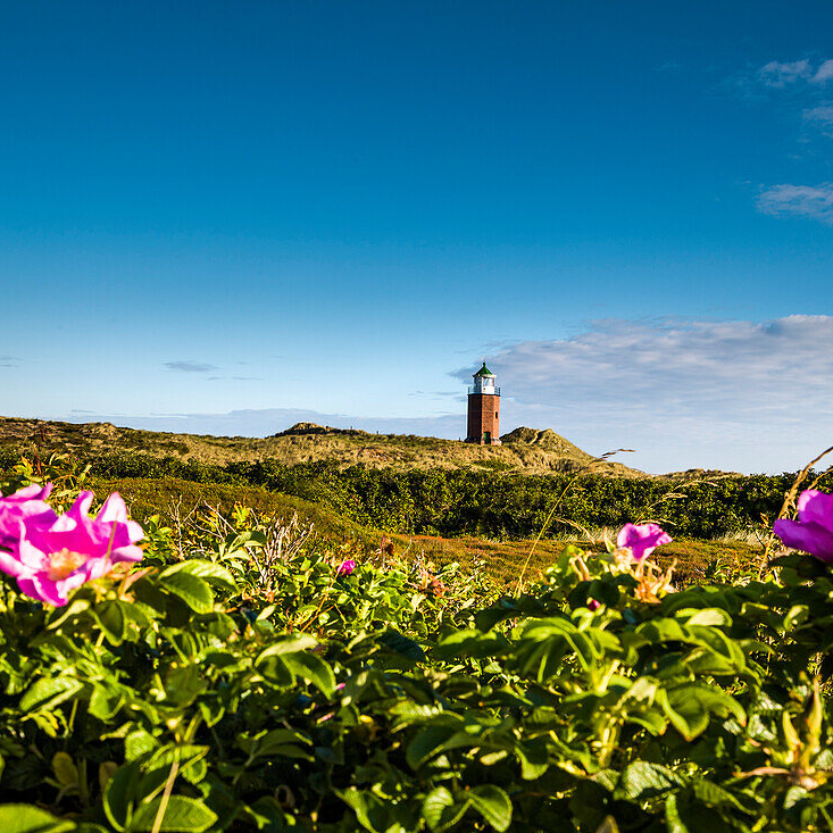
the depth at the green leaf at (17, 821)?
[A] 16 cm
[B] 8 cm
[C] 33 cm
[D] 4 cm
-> [C] 33 cm
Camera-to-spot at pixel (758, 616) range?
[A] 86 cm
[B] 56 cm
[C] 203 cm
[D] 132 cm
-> [B] 56 cm
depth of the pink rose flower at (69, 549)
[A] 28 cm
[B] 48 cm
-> [B] 48 cm
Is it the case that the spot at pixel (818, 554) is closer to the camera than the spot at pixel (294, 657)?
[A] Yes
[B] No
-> [B] No
